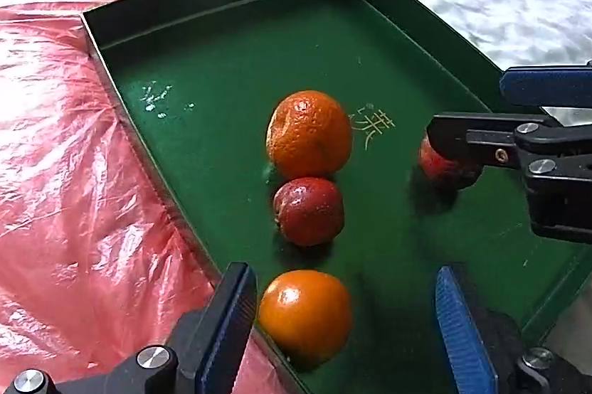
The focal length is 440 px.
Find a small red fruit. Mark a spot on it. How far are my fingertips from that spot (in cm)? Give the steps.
Where the fingertips would meet: at (342, 273), depth ≈ 13.1 cm
Small red fruit: at (306, 205), depth ≈ 18.8 cm
Ahead = object depth - fingertip depth = 18.8 - 13.1 = 5.7 cm
Right of the fingertips ≈ -1.6 cm
Down from the fingertips ≈ -1.5 cm
Distance = √(ahead² + right² + down²) = √(5.7² + (-1.6)² + (-1.5)²) = 6.1 cm
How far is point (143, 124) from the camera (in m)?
0.22
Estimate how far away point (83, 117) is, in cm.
20.6
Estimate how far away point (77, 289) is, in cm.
15.2
